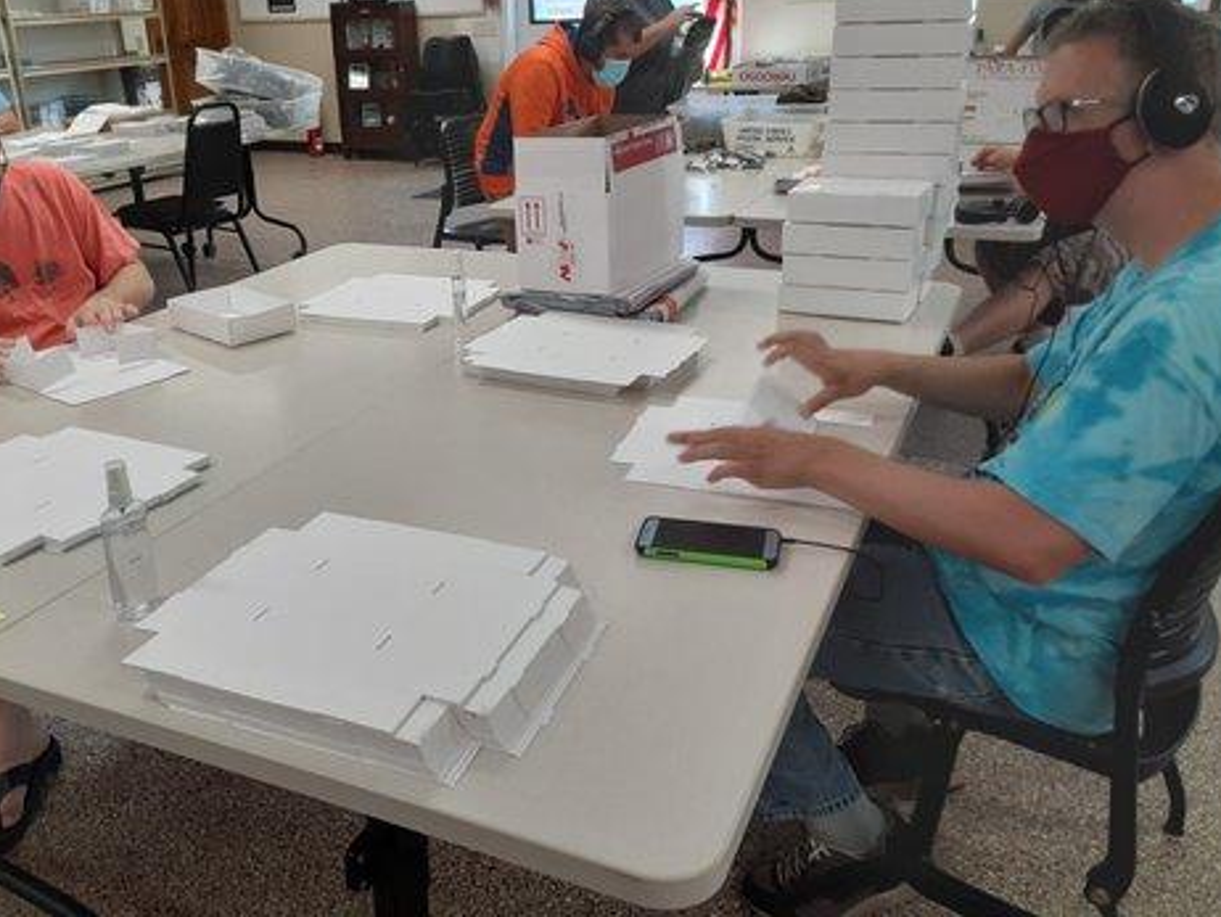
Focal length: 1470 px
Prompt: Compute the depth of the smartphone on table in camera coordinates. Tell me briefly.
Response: About 1.46 m from the camera.

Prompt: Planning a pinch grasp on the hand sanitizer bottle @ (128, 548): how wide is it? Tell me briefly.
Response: It's about 0.04 m across.

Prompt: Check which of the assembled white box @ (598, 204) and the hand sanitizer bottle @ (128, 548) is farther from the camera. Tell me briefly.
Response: It would be the assembled white box.

